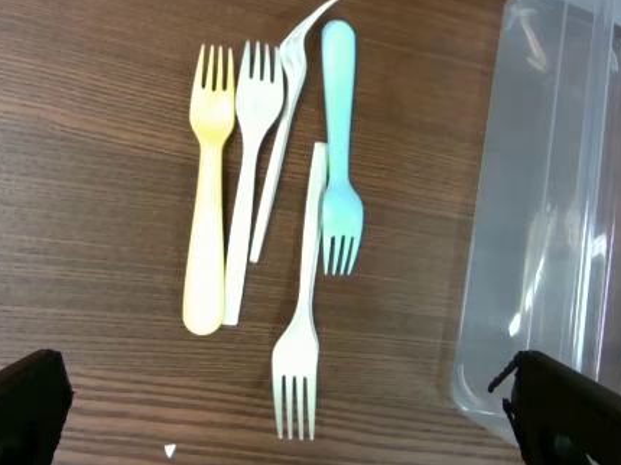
**Treating the image as a 2D array with row 0 at the bottom, is the white fork at (296,345) in a lower-numbered row than the blue fork at (341,213)?**
yes

**Would turning the camera right reduce the error in centring the yellow fork at (213,91)?**
no

**If I draw an arrow from the yellow fork at (213,91) to the gripper, does it point right or left?**
right

**Treating the picture as a map oriented with south at the top, which is further south: the white fork at (296,345) or the blue fork at (341,213)?**
the blue fork

